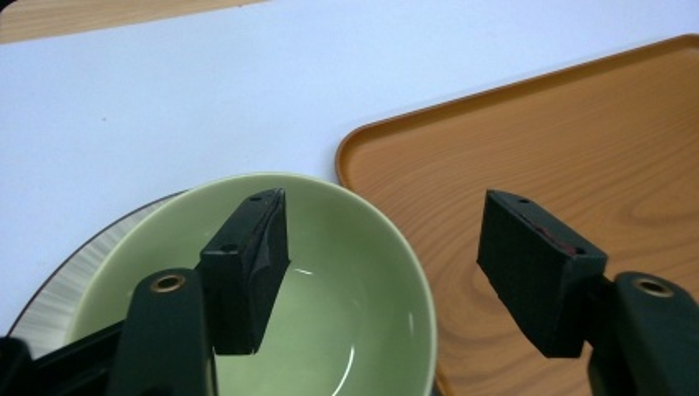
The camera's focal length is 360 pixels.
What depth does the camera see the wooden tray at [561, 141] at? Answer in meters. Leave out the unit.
0.263
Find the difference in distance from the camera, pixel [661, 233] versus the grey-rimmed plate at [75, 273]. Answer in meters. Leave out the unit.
0.065
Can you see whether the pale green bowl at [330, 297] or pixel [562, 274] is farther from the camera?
pale green bowl at [330, 297]
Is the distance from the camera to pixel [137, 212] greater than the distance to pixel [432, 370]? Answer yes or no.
Yes
